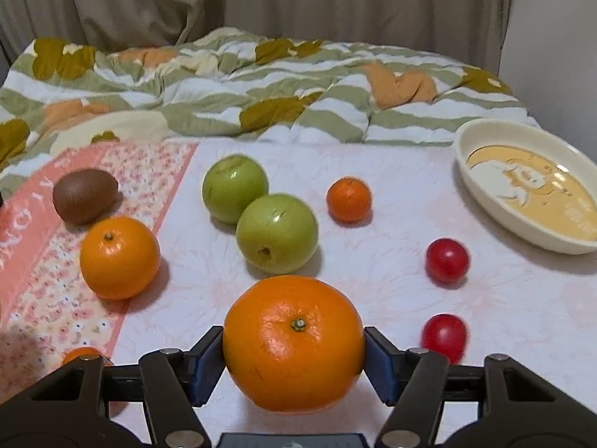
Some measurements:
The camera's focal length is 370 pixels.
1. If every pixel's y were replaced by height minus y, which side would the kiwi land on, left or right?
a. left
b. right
a. left
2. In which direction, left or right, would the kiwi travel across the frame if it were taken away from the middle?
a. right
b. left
b. left
